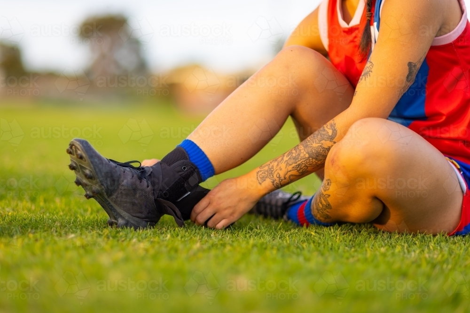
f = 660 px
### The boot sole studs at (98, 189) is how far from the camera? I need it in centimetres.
120.0

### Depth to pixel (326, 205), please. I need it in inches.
52.0

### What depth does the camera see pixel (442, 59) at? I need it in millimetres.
1315

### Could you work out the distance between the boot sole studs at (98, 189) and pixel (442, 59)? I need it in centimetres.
71.4

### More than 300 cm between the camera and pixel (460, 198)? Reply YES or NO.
NO

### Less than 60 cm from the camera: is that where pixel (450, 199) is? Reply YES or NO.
NO

